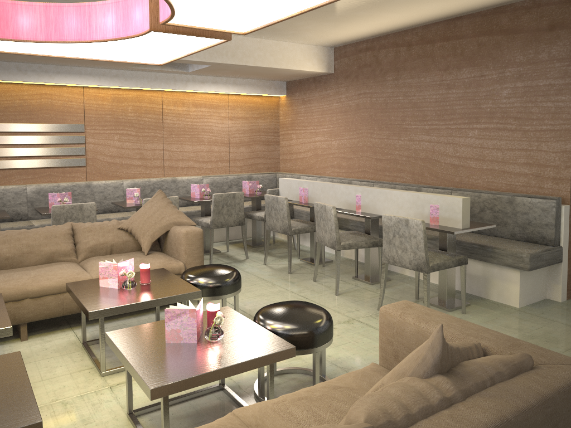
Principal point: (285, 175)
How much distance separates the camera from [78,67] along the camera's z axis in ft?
18.5

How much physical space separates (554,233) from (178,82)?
15.0 feet

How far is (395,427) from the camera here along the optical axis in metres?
1.19

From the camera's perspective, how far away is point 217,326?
2265 mm

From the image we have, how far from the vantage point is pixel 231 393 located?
8.34 feet

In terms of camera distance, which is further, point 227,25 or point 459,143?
point 459,143

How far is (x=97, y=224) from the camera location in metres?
4.04

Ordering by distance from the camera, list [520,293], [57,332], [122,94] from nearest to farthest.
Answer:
[57,332], [520,293], [122,94]

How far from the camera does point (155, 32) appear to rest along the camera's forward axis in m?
2.64

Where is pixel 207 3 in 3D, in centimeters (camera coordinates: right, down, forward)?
(-33, -73, 208)

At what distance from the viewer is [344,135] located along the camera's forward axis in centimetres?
622

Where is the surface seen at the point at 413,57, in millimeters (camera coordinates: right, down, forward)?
(1360, -1250, 5239)

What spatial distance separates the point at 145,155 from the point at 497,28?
14.1ft

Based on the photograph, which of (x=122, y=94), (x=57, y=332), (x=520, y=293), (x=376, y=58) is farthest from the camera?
(x=122, y=94)

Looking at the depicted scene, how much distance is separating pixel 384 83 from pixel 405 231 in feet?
8.25

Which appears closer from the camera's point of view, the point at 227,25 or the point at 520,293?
the point at 227,25

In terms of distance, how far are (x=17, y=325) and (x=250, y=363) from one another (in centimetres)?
227

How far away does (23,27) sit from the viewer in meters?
2.80

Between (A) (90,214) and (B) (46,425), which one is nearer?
(B) (46,425)

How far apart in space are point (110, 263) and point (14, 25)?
149 cm

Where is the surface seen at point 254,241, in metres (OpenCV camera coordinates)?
(-0.39, 0.84, 6.22)

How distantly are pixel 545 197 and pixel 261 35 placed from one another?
11.0 feet

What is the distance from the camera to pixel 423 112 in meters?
5.16
